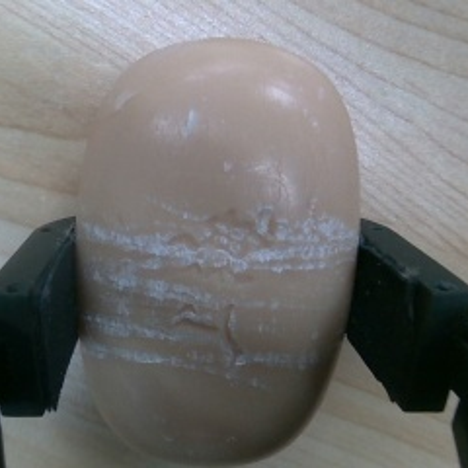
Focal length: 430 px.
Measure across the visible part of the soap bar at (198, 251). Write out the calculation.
True span ≈ 5.2 cm
Edges: (78, 251), (355, 251)
Apparent span = 355 - 78 = 277 px
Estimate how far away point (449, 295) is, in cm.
6.7
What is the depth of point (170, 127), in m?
0.07
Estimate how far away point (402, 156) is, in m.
0.10
